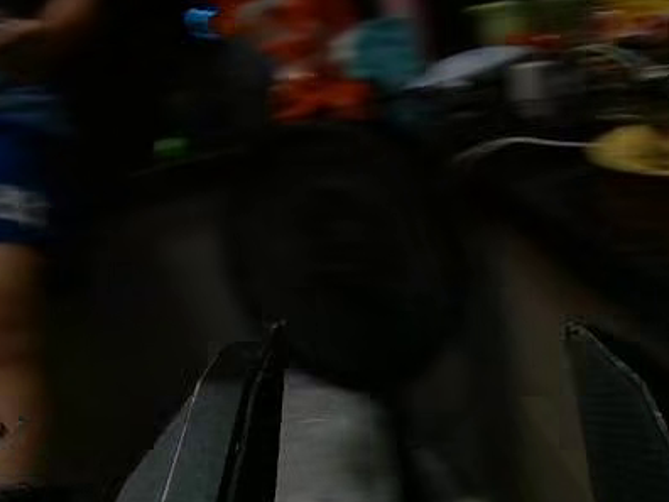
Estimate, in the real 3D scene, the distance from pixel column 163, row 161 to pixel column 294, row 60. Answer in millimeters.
about 374 mm
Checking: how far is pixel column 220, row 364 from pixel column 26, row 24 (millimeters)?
about 1036 mm
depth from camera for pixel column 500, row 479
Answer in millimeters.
about 793 mm
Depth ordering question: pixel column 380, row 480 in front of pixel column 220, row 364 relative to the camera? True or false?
false
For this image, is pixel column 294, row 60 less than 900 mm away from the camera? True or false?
false
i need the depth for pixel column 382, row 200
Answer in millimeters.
about 820 mm
